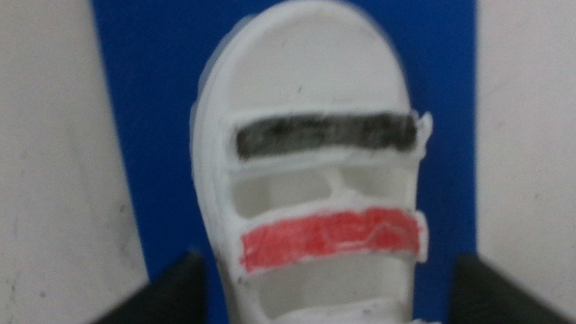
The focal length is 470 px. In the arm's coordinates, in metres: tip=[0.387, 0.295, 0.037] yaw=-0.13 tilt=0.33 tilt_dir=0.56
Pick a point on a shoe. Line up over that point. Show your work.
Shoe: at (311, 84)
Spot straight below the gripper: (323, 296)
Offset right in the image ≈ -0.001 m
Offset up in the image ≈ 0.052 m
Image right, in the arm's axes = (cos(yaw), sin(yaw)) = (cos(-0.13), sin(-0.13)) = (0.992, -0.130)
Image up, in the arm's axes = (-sin(yaw), cos(yaw)) = (0.130, 0.992)
Move = offset right × image right + offset up × image up = -0.001 × (0.992, -0.130) + 0.052 × (0.130, 0.992) = (0.006, 0.052) m
New position = tip + move = (0.387, 0.295) + (0.006, 0.052) = (0.393, 0.347) m
Distance to move = √(0.006² + 0.052²) = 0.052 m
Lined up already (within 0.02 m)? 0.052 ≥ 0.02, so no
